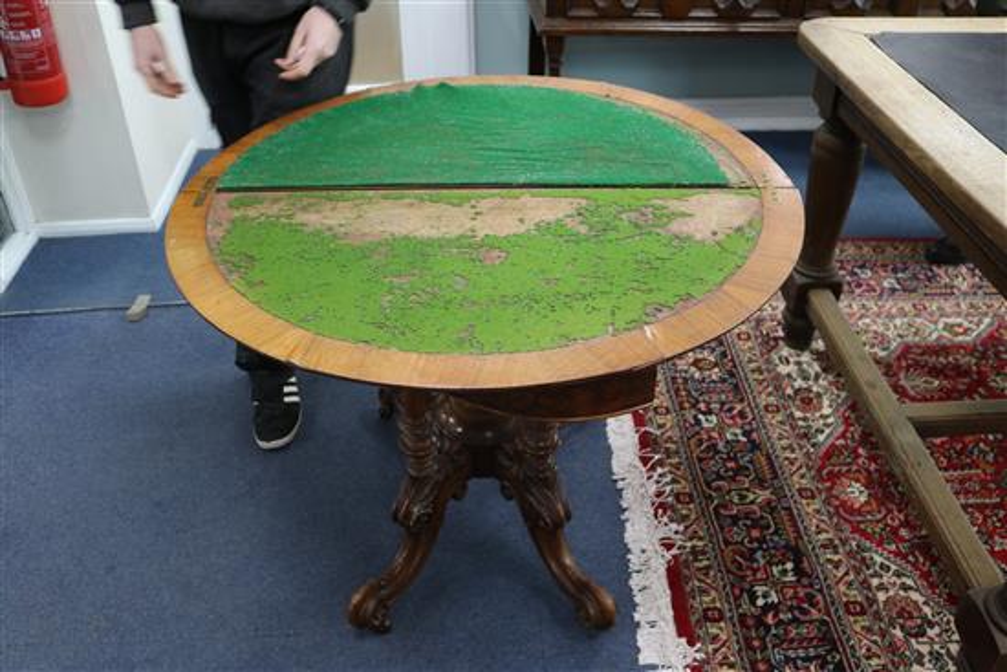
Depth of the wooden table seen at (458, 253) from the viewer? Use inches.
approximately 84.9 in
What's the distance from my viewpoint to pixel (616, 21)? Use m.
approximately 3.510 m
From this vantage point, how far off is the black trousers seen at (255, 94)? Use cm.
approximately 271.6 cm
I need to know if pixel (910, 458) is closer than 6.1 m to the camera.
yes
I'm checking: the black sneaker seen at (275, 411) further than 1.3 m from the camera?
yes
